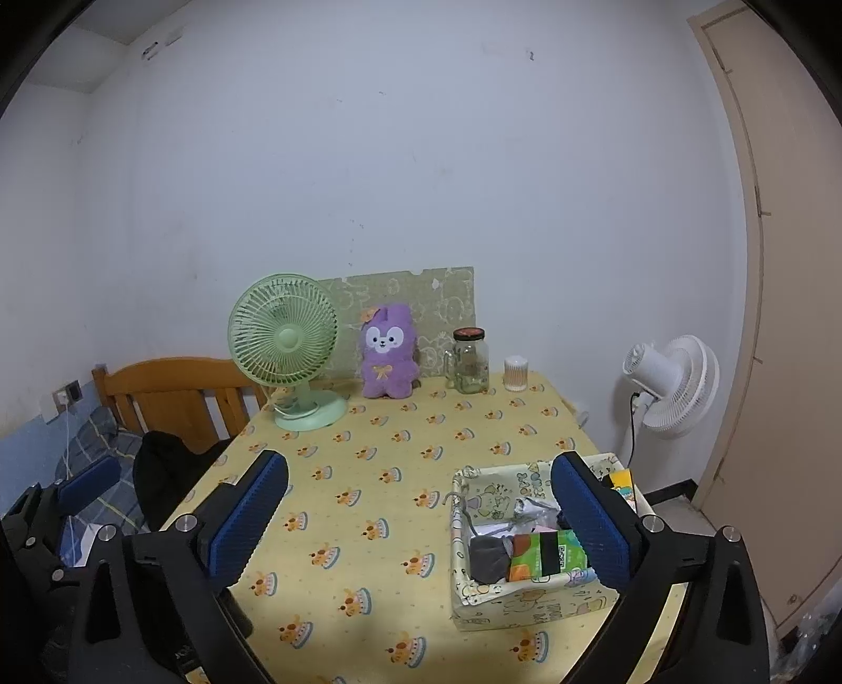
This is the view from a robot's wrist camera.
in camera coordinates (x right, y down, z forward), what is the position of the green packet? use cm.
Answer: (11.5, 17.8, 24.8)
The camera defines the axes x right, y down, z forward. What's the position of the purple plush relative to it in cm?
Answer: (-7.2, -5.6, 75.0)
